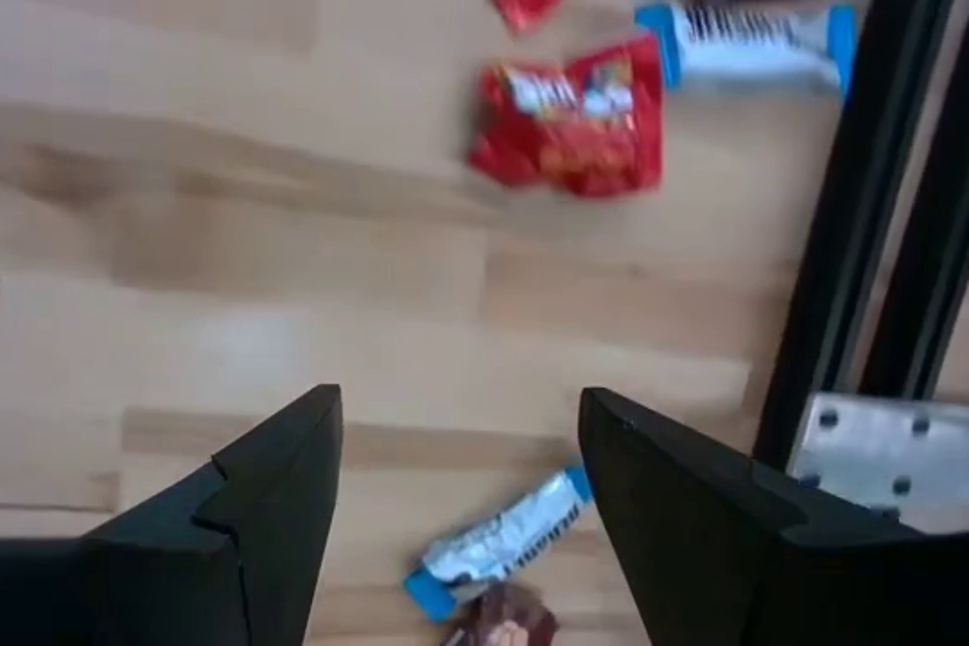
**If a laser dot intended for the black frame rail seen at (856,234) fell on the red candy seen at (571,124), would the dot be off to the right or left of where it should be?**
Left

**Suppose two copies of the black frame rail seen at (856,234) slid sideways at the same speed in opposite directions. Which way, left or right, is the one that exits the photo last going?**
Left

